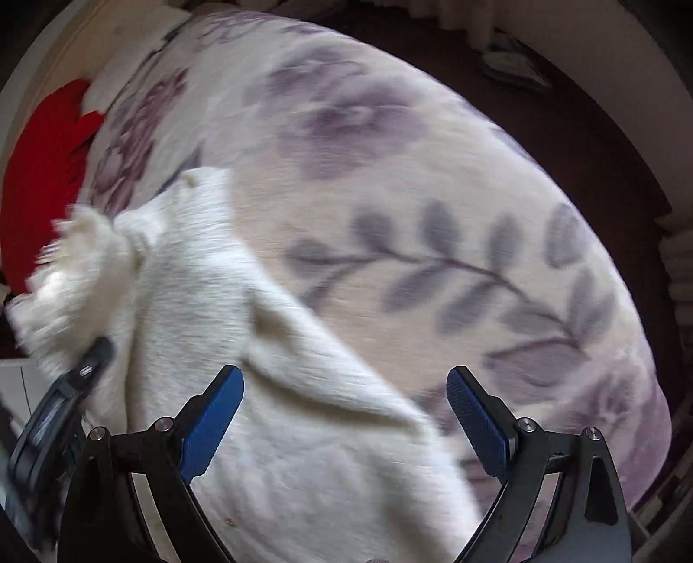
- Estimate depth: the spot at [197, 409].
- Around 0.078 meters.
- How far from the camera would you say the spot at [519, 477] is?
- Around 0.048 meters.
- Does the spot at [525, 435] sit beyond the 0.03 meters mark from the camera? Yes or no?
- Yes.
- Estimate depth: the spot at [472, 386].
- Around 0.092 meters.
